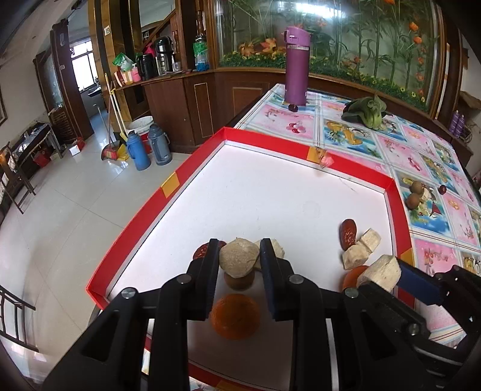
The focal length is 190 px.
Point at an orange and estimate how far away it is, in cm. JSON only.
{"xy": [235, 316], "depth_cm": 9.8}
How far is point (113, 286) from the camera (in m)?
0.126
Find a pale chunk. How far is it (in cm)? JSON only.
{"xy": [239, 257], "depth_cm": 11.1}
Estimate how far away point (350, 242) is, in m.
0.147
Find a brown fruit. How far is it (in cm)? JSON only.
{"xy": [239, 281], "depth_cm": 12.5}
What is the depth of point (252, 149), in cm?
25.9
